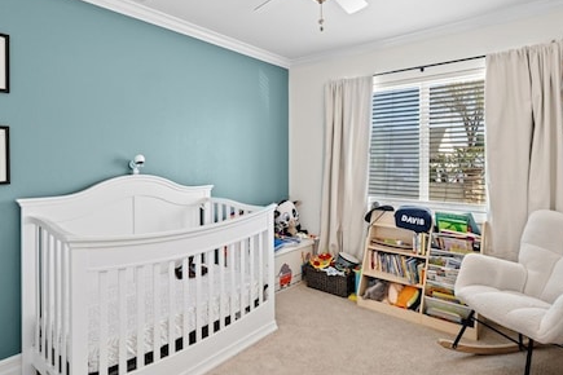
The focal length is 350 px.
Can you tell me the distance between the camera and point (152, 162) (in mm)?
2704

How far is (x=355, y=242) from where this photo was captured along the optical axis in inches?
141

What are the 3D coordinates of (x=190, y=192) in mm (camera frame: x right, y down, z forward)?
(-787, 34, 2931)

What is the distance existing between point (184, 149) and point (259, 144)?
1010 millimetres

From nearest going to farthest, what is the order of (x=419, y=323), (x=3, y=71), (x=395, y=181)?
1. (x=3, y=71)
2. (x=419, y=323)
3. (x=395, y=181)

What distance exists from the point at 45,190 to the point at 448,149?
319 cm

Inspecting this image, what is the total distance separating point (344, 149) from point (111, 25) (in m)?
2.40

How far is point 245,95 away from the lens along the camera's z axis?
3540mm

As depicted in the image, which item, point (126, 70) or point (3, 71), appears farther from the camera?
point (126, 70)

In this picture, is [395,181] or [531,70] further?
[395,181]

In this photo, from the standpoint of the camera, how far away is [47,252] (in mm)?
1878

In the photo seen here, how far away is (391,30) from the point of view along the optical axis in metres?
3.12

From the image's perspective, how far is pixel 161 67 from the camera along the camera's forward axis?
2.72m

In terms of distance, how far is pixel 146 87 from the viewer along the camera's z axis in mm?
2633

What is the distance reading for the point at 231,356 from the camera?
2.29 m

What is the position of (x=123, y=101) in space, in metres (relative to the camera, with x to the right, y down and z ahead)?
(-1.18, -0.64, 2.48)

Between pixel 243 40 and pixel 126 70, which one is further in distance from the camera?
pixel 243 40

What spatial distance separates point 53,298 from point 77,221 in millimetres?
555

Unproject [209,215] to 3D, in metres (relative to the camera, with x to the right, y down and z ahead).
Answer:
(-0.65, 0.24, 3.03)

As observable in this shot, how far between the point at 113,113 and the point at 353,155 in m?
2.30

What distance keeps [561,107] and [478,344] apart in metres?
1.79

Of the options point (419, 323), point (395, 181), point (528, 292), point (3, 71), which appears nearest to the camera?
point (3, 71)

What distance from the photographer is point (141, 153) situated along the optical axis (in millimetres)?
2628
